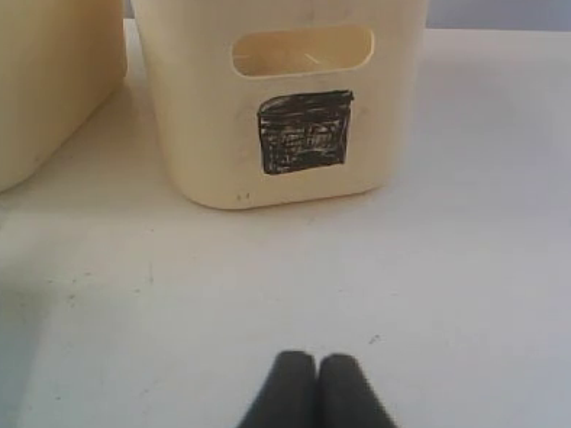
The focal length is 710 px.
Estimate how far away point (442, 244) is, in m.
0.425
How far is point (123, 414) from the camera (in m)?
0.327
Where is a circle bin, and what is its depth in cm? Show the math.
Position in the image: (281, 0)
Edge pixels: (144, 50), (418, 50)
Apparent size = 418 − 144 = 274 px
Actual size ≈ 15.4 cm
Depth = focal length × actual size ÷ apparent size = 710 × 15.4 ÷ 274 = 39.9 cm
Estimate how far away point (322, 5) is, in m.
0.371
